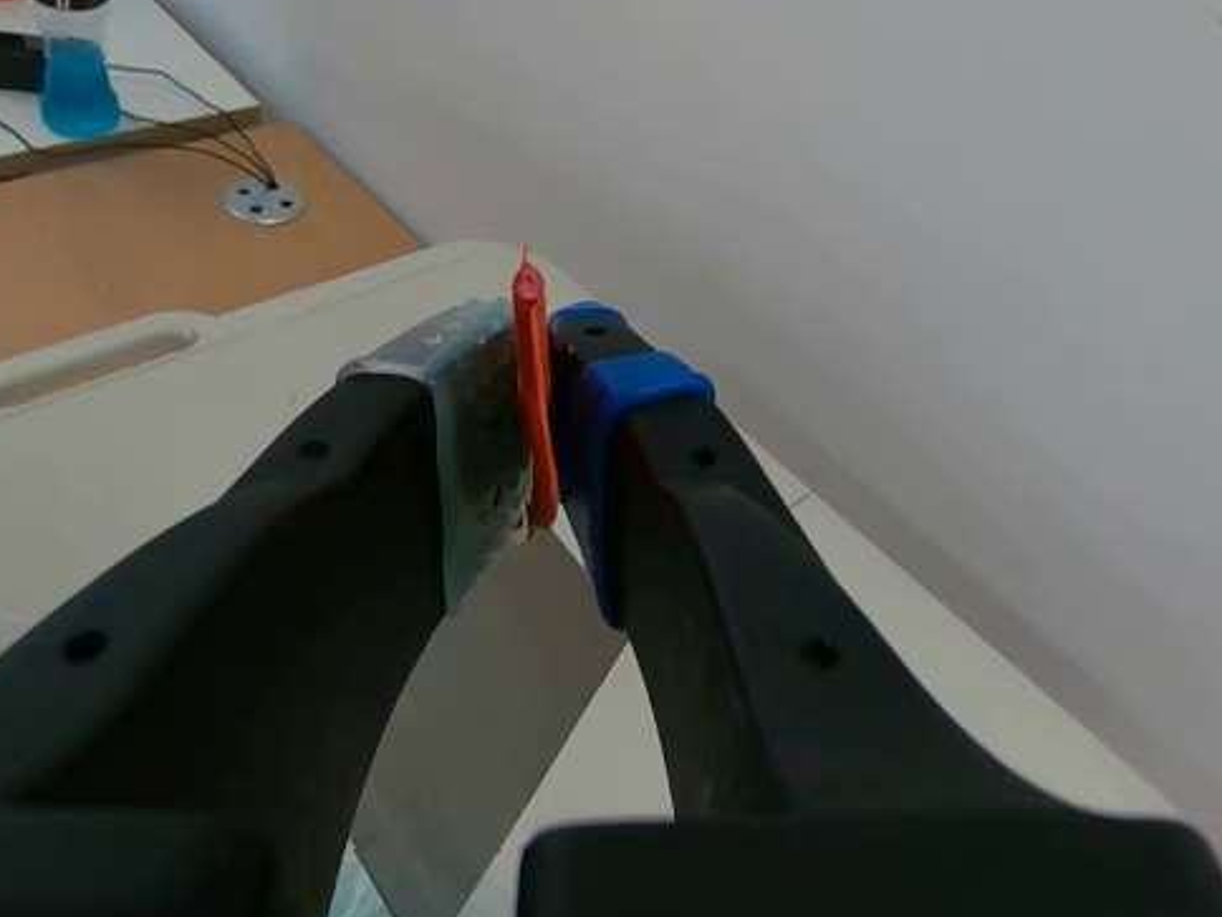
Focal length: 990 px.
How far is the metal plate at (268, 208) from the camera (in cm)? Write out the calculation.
Physical size ~ 7.3 cm
Edge pixels: (223, 195), (300, 207)
Size in pixels = sqrt((300 - 223)**2 + (207 - 195)**2) = 78 px
Distance from the camera = focal length * physical size / size in pixels = 990 * 7.3 / 78 = 92.7 cm
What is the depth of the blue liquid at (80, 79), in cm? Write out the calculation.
Physical size ~ 9.2 cm
Edge pixels: (80, 39), (80, 137)
Size in pixels = 137 - 39 = 98 px
Distance from the camera = focal length * physical size / size in pixels = 990 * 9.2 / 98 = 92.9 cm
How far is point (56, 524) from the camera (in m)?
0.42
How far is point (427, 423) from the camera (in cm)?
10.1
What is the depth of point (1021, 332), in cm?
59.4
